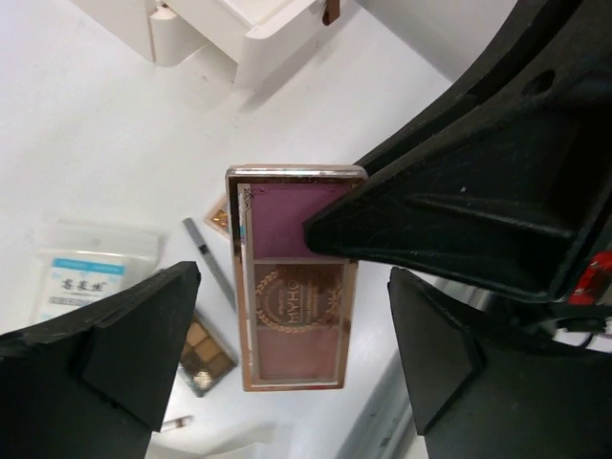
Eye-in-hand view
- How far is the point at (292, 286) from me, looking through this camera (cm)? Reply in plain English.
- Its depth is about 14.5 centimeters.
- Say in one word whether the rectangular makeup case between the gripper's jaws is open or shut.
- Shut
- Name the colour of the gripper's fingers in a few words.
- Black
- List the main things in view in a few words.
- Makeup palettes, a packet, a thin stick, black gripper
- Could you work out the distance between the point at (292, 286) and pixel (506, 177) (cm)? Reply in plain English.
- 8.2 centimeters or so.
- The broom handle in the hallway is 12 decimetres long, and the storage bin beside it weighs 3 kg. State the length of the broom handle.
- The broom handle is 12 decimetres long.
